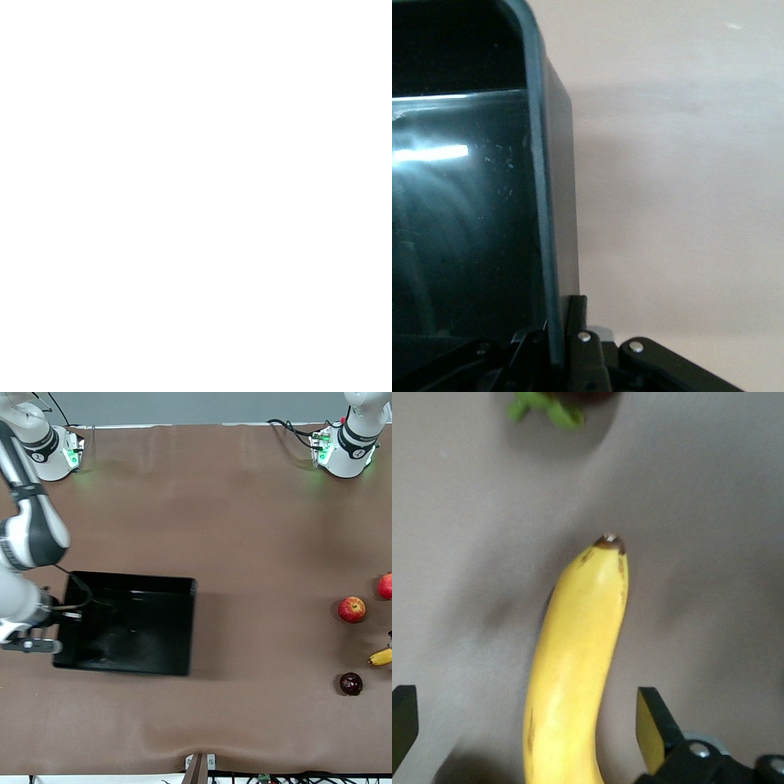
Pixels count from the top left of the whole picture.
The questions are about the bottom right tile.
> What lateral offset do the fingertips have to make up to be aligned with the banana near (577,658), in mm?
Right by 22 millimetres
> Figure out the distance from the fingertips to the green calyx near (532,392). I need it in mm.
139 millimetres
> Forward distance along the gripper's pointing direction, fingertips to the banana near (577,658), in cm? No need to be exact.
1 centimetre
